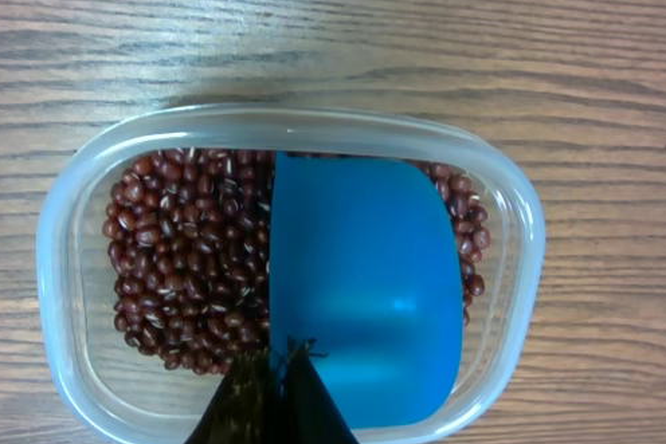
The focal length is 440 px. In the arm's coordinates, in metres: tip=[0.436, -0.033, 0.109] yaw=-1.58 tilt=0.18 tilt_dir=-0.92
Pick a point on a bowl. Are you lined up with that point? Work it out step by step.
Bowl: at (94, 376)
Where the gripper would land: (259, 259)
Error right in the image ≈ -0.057 m
Error up in the image ≈ -0.035 m
Image right, in the arm's axes = (cos(yaw), sin(yaw)) = (cos(-1.58), sin(-1.58)) = (-0.009, -1.000)
Image up, in the arm's axes = (-sin(yaw), cos(yaw)) = (1.000, -0.009)
Move = error right × image right + error up × image up = -0.057 × (-0.009, -1.000) + (-0.035) × (1.000, -0.009) = (-0.034, 0.057) m
Goal = tip + move = (0.436, -0.033) + (-0.034, 0.057) = (0.402, 0.024) m
Length of the move = √((-0.034)² + 0.057²) = 0.066 m
Lined up (within 0.02 m)? 0.066 ≥ 0.02, so no
